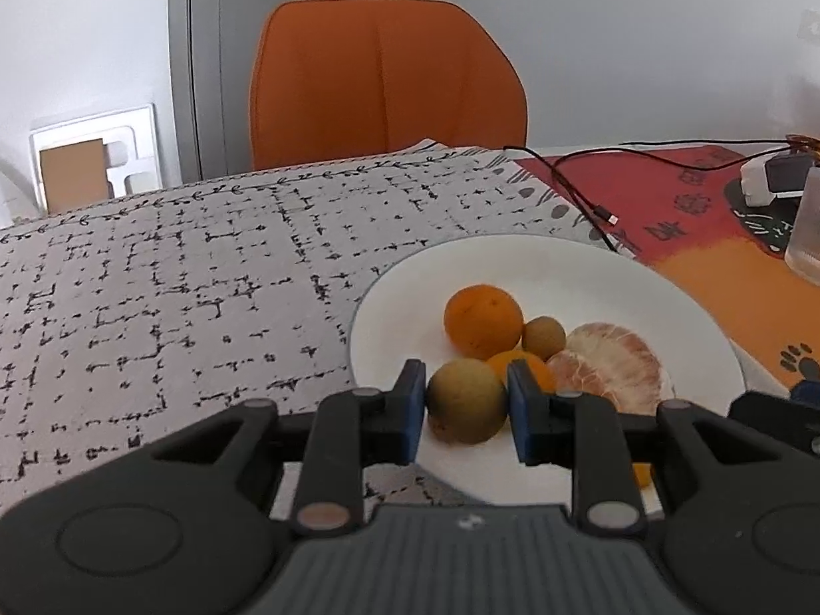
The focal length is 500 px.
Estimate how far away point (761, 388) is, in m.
0.270
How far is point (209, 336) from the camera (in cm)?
26.0
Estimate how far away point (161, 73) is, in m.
1.276
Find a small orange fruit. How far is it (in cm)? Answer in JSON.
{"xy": [483, 318], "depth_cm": 25.6}
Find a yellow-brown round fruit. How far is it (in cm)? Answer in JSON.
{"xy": [465, 393], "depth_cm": 13.3}
